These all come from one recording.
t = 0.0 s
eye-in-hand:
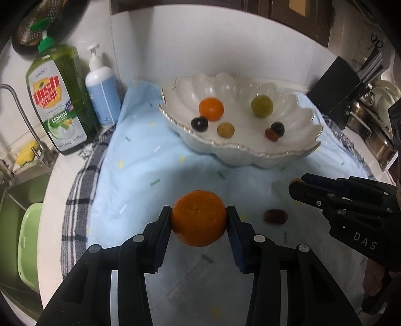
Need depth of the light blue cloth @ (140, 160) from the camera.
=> 0.222 m.
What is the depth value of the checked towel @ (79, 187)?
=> 0.182 m.
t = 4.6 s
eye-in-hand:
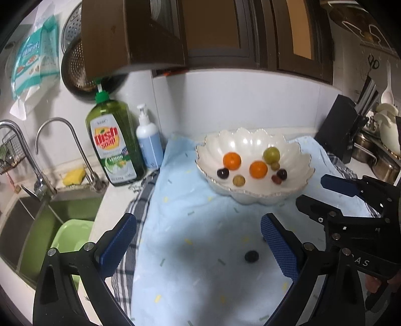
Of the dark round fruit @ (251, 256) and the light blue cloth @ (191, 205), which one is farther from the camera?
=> The light blue cloth.
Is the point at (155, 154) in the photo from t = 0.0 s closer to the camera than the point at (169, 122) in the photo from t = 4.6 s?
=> Yes.
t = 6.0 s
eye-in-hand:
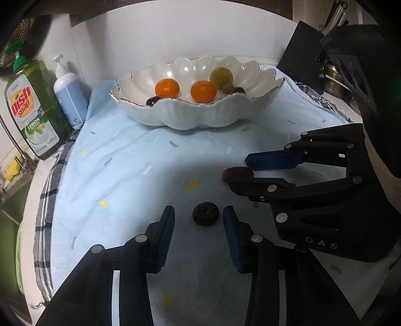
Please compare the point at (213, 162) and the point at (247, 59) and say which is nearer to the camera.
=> The point at (213, 162).
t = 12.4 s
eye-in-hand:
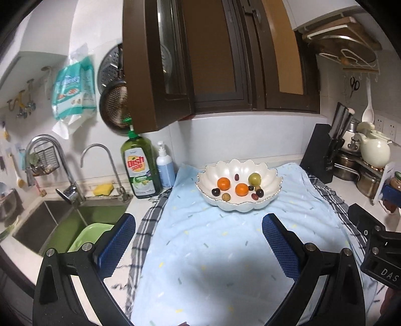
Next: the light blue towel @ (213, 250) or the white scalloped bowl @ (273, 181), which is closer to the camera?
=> The light blue towel.
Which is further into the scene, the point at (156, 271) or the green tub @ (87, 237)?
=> The green tub @ (87, 237).
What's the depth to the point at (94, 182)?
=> 0.640 m.
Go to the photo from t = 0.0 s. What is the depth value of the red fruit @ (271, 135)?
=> 0.246 m.
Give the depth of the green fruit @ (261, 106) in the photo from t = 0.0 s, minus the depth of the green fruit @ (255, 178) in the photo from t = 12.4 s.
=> -0.237 m.
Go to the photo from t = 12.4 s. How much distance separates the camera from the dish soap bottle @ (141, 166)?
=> 0.498 m.
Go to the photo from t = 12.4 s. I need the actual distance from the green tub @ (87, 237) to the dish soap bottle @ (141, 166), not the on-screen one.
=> 0.472 m.
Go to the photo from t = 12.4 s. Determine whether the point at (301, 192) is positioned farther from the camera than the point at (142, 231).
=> Yes.
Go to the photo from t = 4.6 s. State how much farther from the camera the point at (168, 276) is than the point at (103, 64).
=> 0.094 m.
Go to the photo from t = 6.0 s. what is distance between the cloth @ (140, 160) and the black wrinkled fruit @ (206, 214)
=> 0.105 m.
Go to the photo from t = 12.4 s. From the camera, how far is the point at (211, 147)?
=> 0.603 m.
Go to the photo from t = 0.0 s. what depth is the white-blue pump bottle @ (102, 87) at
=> 0.209 m.
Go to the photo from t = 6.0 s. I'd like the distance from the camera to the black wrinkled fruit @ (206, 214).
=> 0.123 m.
